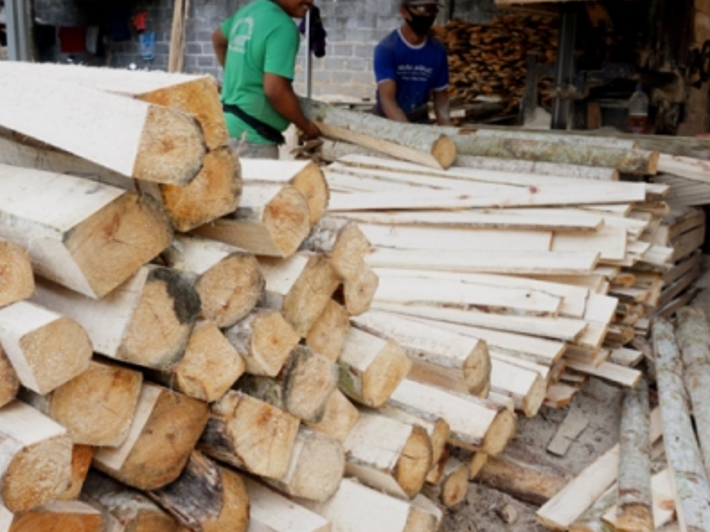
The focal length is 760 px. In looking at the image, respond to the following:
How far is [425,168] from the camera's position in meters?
4.74

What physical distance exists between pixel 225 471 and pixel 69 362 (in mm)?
647

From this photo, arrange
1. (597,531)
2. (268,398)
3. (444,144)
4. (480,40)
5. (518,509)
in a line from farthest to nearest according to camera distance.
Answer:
1. (480,40)
2. (444,144)
3. (518,509)
4. (597,531)
5. (268,398)

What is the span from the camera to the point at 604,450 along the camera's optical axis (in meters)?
3.51

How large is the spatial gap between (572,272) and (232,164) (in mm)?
1973

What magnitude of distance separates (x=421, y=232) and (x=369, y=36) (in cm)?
823

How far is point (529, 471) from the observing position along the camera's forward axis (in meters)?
3.29

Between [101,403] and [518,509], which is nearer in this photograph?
[101,403]

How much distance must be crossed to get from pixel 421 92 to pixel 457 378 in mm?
3558

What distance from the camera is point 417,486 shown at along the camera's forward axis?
8.12ft

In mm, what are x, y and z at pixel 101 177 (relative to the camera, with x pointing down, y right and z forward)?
(-223, -633, 1963)

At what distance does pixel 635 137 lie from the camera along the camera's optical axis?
187 inches

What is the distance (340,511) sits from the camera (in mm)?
2374

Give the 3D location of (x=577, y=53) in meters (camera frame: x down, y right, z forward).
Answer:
(-1.56, 1.63, 5.50)

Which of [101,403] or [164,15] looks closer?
[101,403]

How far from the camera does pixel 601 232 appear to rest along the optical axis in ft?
12.1

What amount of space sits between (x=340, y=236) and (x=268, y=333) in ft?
1.34

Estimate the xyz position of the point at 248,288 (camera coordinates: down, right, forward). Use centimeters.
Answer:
(6, -29, 210)

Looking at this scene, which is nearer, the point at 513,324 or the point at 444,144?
the point at 513,324

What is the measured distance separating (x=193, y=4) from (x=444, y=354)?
12.2m

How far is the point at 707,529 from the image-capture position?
2559 millimetres

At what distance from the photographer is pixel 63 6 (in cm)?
1550

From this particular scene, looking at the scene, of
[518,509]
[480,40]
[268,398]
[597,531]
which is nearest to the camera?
[268,398]
